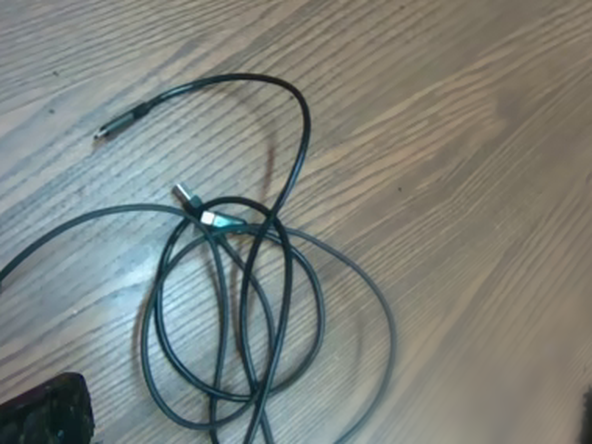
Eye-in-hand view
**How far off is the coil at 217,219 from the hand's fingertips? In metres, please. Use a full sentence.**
Measured from the fingertips, the coil at 217,219 is 0.263 m away.

